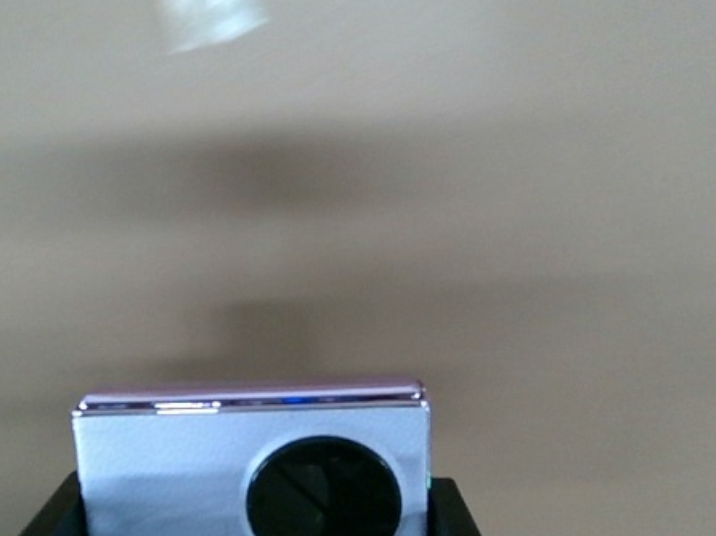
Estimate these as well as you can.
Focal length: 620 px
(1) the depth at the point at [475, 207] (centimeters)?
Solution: approx. 22.0 centimeters
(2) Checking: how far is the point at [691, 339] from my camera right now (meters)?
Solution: approx. 0.246 meters
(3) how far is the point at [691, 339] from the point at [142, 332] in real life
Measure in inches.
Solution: approx. 8.1 inches
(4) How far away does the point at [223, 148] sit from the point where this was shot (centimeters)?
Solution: approx. 20.3 centimeters
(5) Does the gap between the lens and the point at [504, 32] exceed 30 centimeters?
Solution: no
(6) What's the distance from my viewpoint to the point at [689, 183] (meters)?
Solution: approx. 0.227 meters
